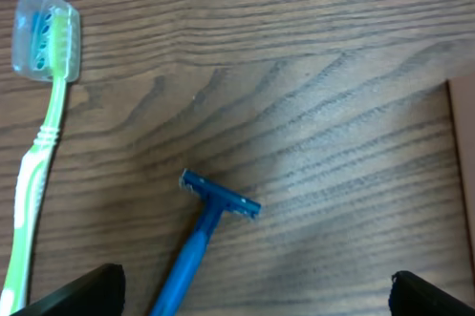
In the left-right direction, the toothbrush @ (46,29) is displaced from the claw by 9.9 cm left.
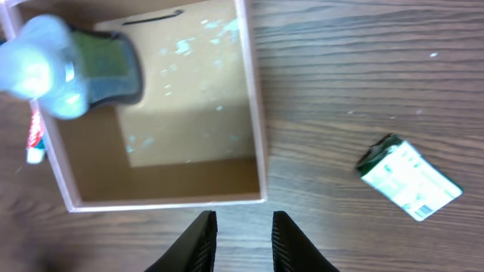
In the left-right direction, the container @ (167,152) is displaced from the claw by 9.4 cm left.
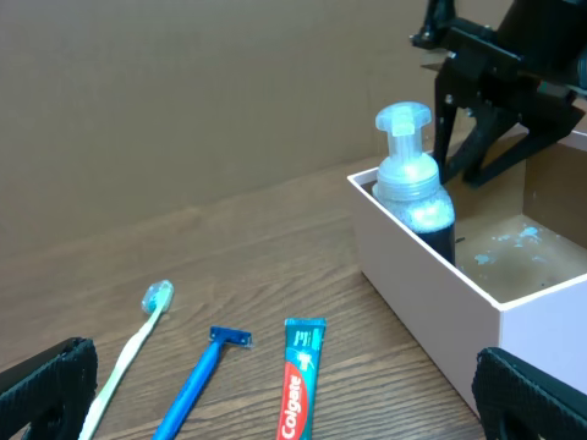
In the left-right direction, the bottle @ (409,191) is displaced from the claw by 8.6 cm right.
